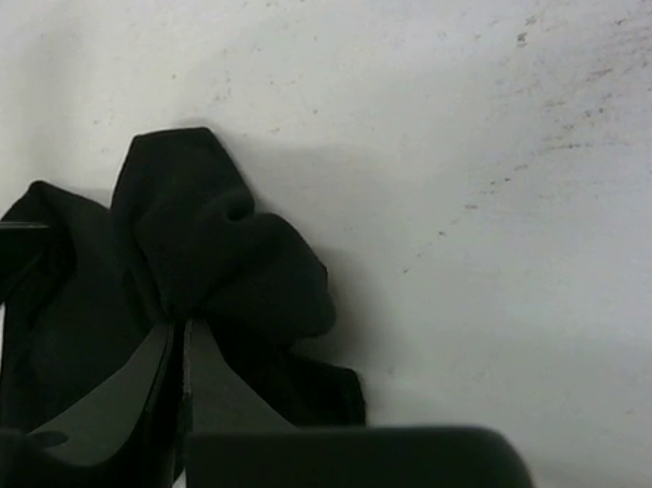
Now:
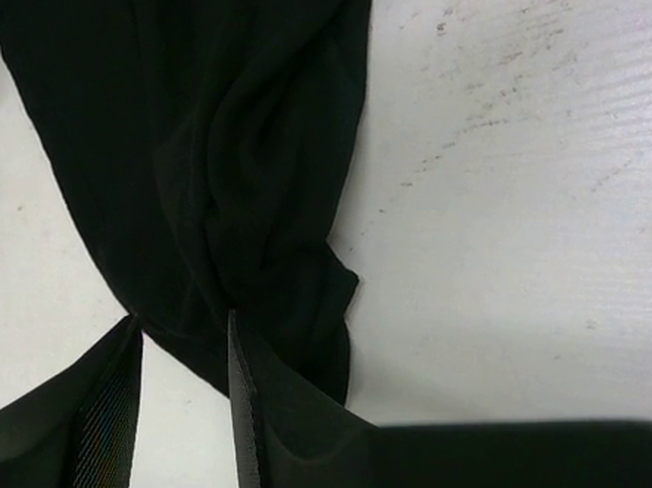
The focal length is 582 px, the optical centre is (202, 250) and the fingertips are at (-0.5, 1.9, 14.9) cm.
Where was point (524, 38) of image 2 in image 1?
[617, 54]
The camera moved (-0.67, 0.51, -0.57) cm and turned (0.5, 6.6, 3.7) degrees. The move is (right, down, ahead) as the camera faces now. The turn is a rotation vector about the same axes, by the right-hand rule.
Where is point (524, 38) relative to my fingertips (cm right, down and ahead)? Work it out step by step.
Match in image 1: (617, 54)
Lens distortion: small
Without the rotation = (617, 54) rotated by (-0.5, -6.6, -3.7) degrees = (510, 51)
Parallax in x = 510 - 524 = -14 px
Pixels from centre = 510 - 202 = 308 px
Depth = (focal length · move right - pixels from centre · move ahead) / parallax = (582 · (-0.67) - 308 · (-0.57)) / (-14) = (-389.94 - (-175.56)) / (-14) = -214.38 / (-14) = 15.3 cm
Right of the camera ≈ 8.6 cm
Down from the camera ≈ -5.7 cm
From the fingertips = (right, down, depth) - fingertips = (8.6, -5.7, 15.3) - (-0.5, 1.9, 14.9) = (9.1, -7.6, 0.4) cm
Would the fingertips close on that exact spot? no
